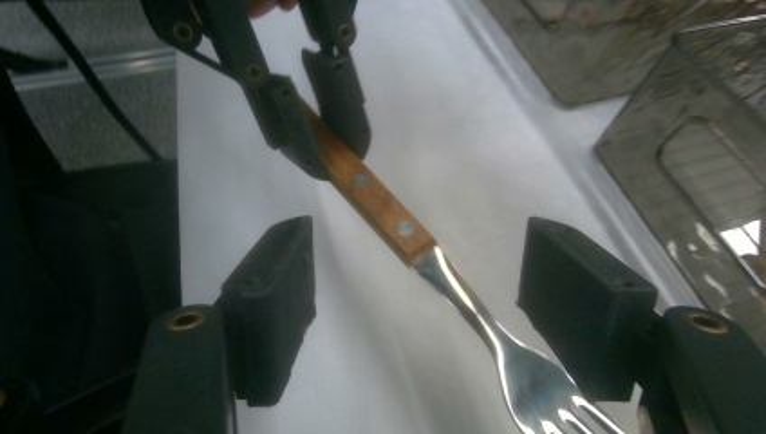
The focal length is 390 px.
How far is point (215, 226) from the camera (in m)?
0.199
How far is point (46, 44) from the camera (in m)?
1.172
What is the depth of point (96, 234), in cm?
25.6
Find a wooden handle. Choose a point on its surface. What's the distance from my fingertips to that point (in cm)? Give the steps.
Where the fingertips would meet: pixel (413, 240), depth ~ 11.2 cm
Wooden handle: pixel (392, 221), depth ~ 13.9 cm
Ahead = object depth - fingertip depth = 13.9 - 11.2 = 2.7 cm
Right of the fingertips ~ -0.5 cm
Down from the fingertips ~ -0.5 cm
Distance = sqrt(ahead**2 + right**2 + down**2) = sqrt(2.7**2 + (-0.5)**2 + (-0.5)**2) = 2.8 cm
